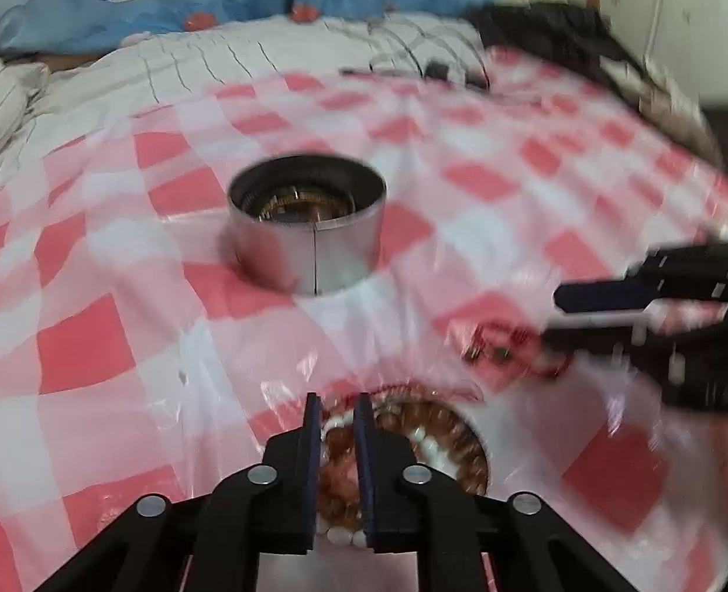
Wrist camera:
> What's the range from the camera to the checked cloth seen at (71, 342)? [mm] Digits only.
144
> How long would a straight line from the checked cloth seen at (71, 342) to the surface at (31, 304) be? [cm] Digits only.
6.9
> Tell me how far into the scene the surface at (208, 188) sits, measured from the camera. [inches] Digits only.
10.0
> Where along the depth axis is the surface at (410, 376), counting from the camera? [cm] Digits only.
17.3
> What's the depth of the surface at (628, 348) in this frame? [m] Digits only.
0.121
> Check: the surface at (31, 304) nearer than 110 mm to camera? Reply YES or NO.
NO
